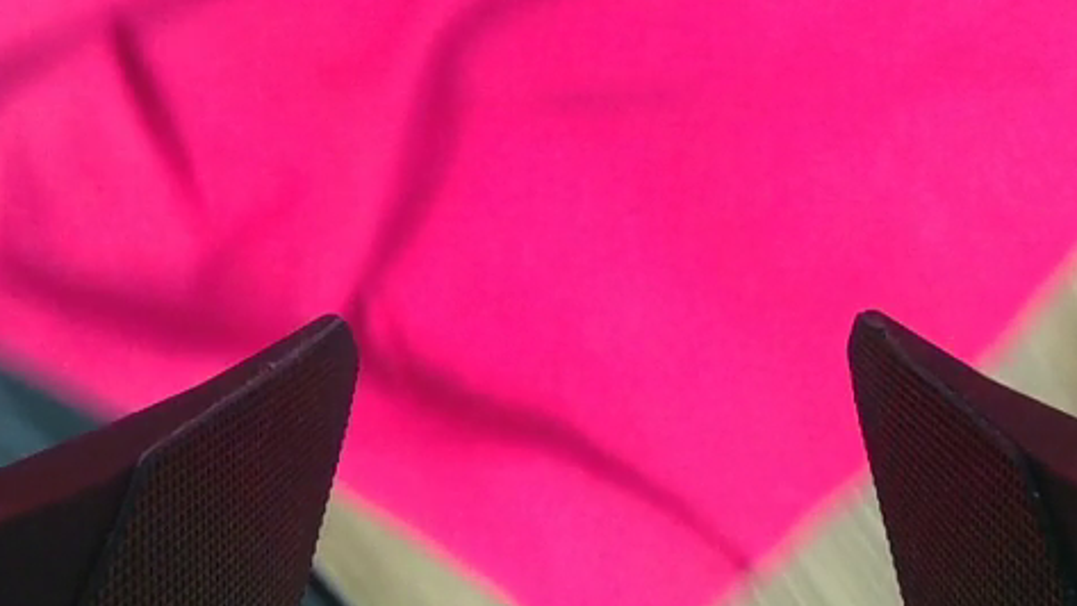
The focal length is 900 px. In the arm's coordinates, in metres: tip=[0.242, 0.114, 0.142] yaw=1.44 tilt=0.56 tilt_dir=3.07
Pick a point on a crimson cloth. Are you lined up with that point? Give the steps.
Crimson cloth: pixel (597, 30)
Going straight down, the gripper lands at: (624, 154)
Gap right in the image: about -0.008 m
Gap up in the image: about 0.036 m
Image right, in the arm's axes = (cos(yaw), sin(yaw)) = (cos(1.44), sin(1.44)) = (0.130, 0.991)
Image up, in the arm's axes = (-sin(yaw), cos(yaw)) = (-0.991, 0.130)
Move = gap right * image right + gap up * image up = -0.008 * (0.130, 0.991) + 0.036 * (-0.991, 0.130) = (-0.037, -0.003) m
New position = tip + move = (0.242, 0.114) + (-0.037, -0.003) = (0.205, 0.111) m
Distance to move = sqrt((-0.037)^2 + (-0.003)^2) = 0.037 m
Lined up (within 0.02 m)? 0.037 >= 0.02, so no
